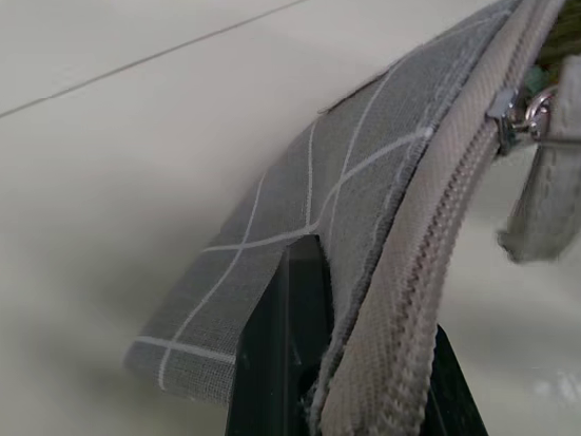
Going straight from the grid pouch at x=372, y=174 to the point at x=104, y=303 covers 4.2 in.
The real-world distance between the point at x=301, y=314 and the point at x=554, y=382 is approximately 5.0 in.
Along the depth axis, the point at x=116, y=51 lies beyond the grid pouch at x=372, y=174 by 6.6 in.
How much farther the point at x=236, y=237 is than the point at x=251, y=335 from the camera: 3.2 in.
